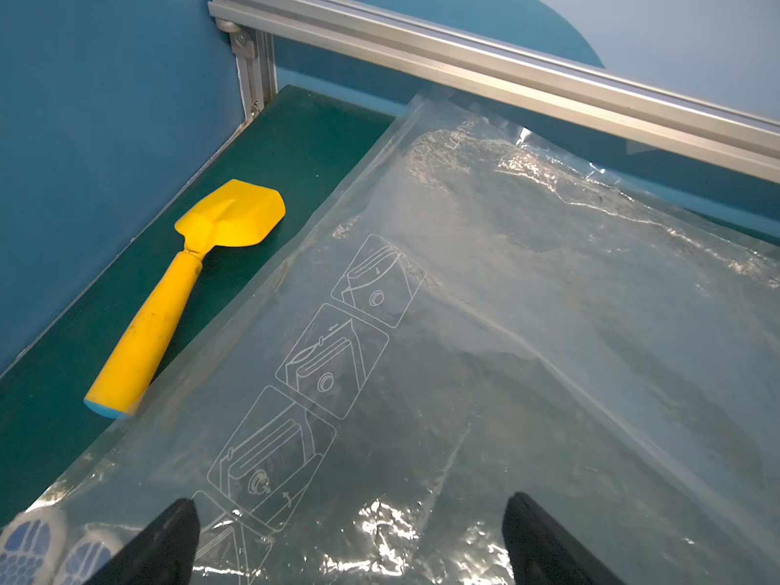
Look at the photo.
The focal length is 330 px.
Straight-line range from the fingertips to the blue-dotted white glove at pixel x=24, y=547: 0.17 meters.
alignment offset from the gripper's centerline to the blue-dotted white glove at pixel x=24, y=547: 0.15 meters to the left; 0.07 meters down.
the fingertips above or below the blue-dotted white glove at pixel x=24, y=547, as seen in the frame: Above.
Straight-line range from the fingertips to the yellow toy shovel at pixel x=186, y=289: 0.17 meters.
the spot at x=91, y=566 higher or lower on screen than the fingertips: Lower.
